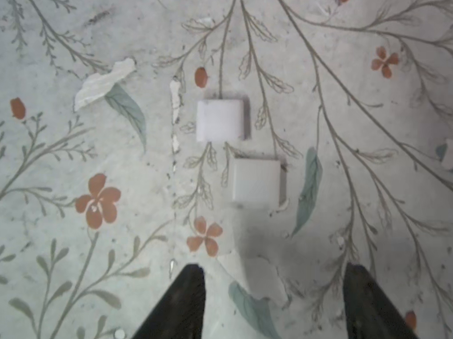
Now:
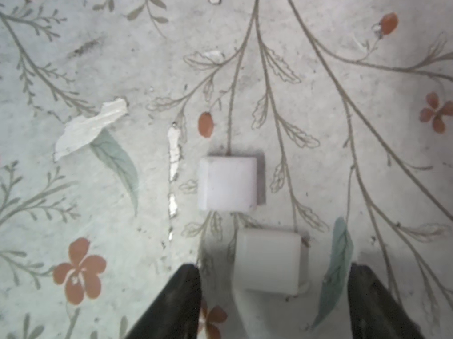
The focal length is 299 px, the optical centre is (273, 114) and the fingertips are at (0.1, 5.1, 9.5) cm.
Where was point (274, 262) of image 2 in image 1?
[260, 185]
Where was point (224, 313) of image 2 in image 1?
[220, 228]
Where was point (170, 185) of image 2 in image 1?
[173, 127]
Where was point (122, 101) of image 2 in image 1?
[131, 60]
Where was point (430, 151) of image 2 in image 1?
[381, 92]
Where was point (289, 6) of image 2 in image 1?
out of view
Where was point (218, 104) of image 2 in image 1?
[210, 61]
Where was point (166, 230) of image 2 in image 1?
[170, 163]
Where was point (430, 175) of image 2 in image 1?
[381, 111]
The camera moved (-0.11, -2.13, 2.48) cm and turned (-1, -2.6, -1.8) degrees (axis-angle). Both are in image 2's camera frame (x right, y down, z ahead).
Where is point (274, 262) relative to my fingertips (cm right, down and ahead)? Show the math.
In image 1: (260, 185)
Lens distortion: small
With the camera's turn undone = (260, 185) rotated by (1, 2.6, 1.8) degrees = (271, 179)
Parallax in y = 179 - 262 = -83 px
Pixels from centre = 179 - 114 = 65 px
Depth = (focal length * move down - pixels from centre * move ahead) / parallax = (299 * (-2.13) - 65 * 2.48) / (-83) = (-636.87 - 161.2) / (-83) = -798.07 / (-83) = 9.6 cm
Right of the camera: about 0.0 cm
Down from the camera: about 4.5 cm
Offset = (right, down, depth) - fingertips = (0.0, 4.5, 9.6) - (0.1, 5.1, 9.5) = (-0.1, -0.6, 0.1) cm
Would the fingertips close on that exact spot? yes
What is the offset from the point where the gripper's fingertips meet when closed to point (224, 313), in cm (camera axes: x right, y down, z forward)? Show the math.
In image 1: (220, 228)
Lens distortion: small
With the camera's turn undone = (220, 228) rotated by (1, 2.6, 1.8) degrees = (231, 220)
Parallax in y = 220 - 313 = -93 px
Pixels from centre = 220 - 114 = 106 px
Depth = (focal length * move down - pixels from centre * move ahead) / parallax = (299 * (-2.13) - 106 * 2.48) / (-93) = (-636.87 - 262.88) / (-93) = -899.75 / (-93) = 9.7 cm
Right of the camera: about -1.6 cm
Down from the camera: about 6.1 cm
Offset = (right, down, depth) - fingertips = (-1.6, 6.1, 9.7) - (0.1, 5.1, 9.5) = (-1.7, 1.0, 0.2) cm
Would the fingertips close on that exact spot? yes
